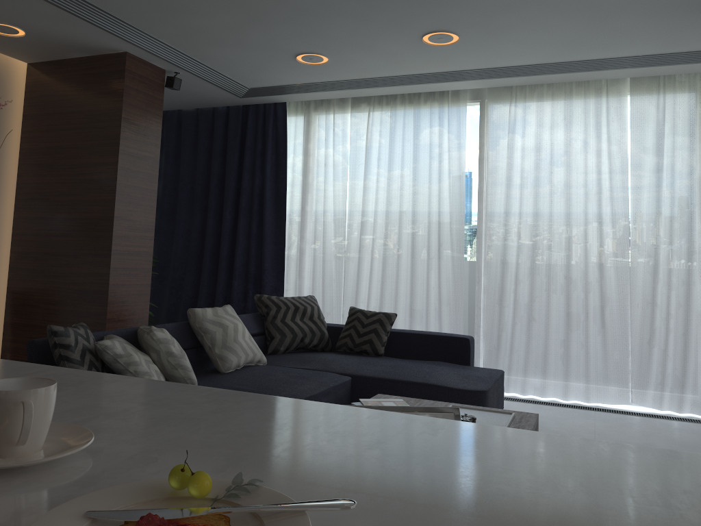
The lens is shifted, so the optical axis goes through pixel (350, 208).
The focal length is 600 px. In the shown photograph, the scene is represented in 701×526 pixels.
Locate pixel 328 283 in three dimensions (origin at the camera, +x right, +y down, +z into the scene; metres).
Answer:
(-0.21, 0.69, 5.64)

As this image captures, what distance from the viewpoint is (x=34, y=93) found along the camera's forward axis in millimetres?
4933

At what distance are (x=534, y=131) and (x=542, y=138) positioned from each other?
9cm

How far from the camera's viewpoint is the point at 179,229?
6.21 m

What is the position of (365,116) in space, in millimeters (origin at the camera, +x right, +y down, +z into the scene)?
(139, -875, 5694)

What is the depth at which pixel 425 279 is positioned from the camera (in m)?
5.32

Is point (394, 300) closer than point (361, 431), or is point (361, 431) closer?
point (361, 431)

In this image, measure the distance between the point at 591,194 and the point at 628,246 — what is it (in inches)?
19.3

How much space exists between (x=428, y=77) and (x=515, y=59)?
755 mm

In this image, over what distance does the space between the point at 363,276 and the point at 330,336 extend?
2.67 ft

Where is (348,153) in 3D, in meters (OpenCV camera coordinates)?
(-0.02, -0.53, 5.71)

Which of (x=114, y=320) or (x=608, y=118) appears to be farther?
(x=608, y=118)

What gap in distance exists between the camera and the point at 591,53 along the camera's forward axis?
4253 mm

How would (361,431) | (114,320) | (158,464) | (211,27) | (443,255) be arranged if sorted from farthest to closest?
(443,255) > (114,320) > (211,27) > (361,431) > (158,464)

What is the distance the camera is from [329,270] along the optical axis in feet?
18.6

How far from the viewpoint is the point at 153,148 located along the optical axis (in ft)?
16.1

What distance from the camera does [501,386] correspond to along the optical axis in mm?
4148

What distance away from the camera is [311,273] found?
574 cm

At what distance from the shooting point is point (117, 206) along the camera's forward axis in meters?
4.52

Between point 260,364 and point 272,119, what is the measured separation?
2756 millimetres

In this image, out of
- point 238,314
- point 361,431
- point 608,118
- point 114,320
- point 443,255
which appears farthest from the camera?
point 238,314

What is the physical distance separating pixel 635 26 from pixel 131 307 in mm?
4053

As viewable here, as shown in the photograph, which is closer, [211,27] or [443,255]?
[211,27]
